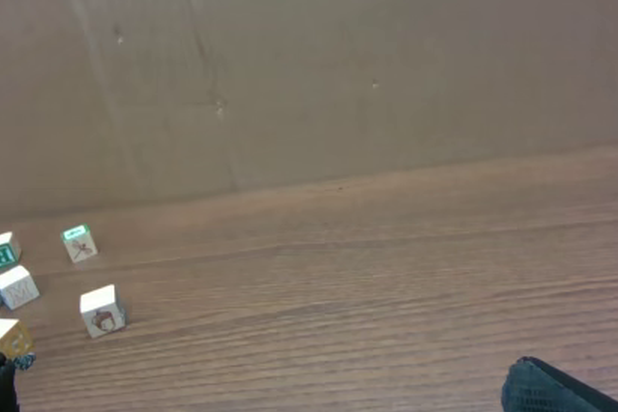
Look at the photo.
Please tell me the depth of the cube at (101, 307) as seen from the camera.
I'd say 41.7 centimetres.
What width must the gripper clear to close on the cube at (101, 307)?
Best guess: 3.4 centimetres.
